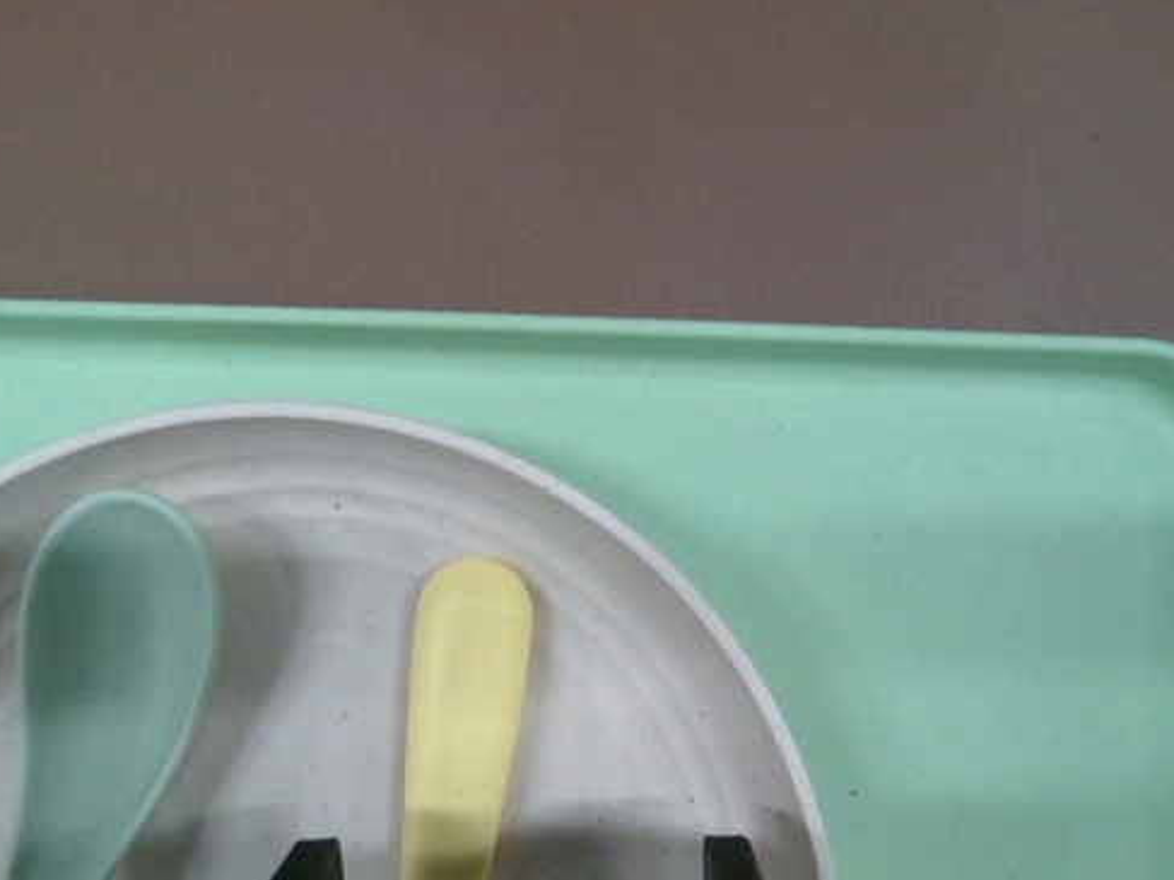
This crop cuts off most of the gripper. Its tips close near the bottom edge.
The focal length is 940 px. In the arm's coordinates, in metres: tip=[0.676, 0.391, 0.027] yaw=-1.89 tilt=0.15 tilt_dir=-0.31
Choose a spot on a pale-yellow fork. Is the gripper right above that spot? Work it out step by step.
Pale-yellow fork: pixel (466, 726)
Going straight down, the gripper lands at: (529, 841)
Gap right in the picture: about -0.011 m
Gap up in the picture: about 0.025 m
Picture right, in the arm's axes = (cos(yaw), sin(yaw)) = (cos(-1.89), sin(-1.89)) = (-0.314, -0.949)
Picture up, in the arm's axes = (-sin(yaw), cos(yaw)) = (0.949, -0.314)
Move = gap right * picture right + gap up * picture up = -0.011 * (-0.314, -0.949) + 0.025 * (0.949, -0.314) = (0.027, 0.003) m
Goal = tip + move = (0.676, 0.391) + (0.027, 0.003) = (0.703, 0.394) m
Length of the move = sqrt(0.027^2 + 0.003^2) = 0.027 m
Lined up (within 0.02 m)? 0.027 >= 0.02, so no
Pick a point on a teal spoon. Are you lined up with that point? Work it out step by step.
Teal spoon: pixel (102, 678)
Going straight down, the gripper lands at: (529, 841)
Gap right in the picture: about -0.076 m
Gap up in the picture: about 0.036 m
Picture right, in the arm's axes = (cos(yaw), sin(yaw)) = (cos(-1.89), sin(-1.89)) = (-0.314, -0.949)
Picture up, in the arm's axes = (-sin(yaw), cos(yaw)) = (0.949, -0.314)
Move = gap right * picture right + gap up * picture up = -0.076 * (-0.314, -0.949) + 0.036 * (0.949, -0.314) = (0.058, 0.061) m
Goal = tip + move = (0.676, 0.391) + (0.058, 0.061) = (0.734, 0.452) m
Length of the move = sqrt(0.058^2 + 0.061^2) = 0.084 m
Lined up (within 0.02 m)? 0.084 >= 0.02, so no
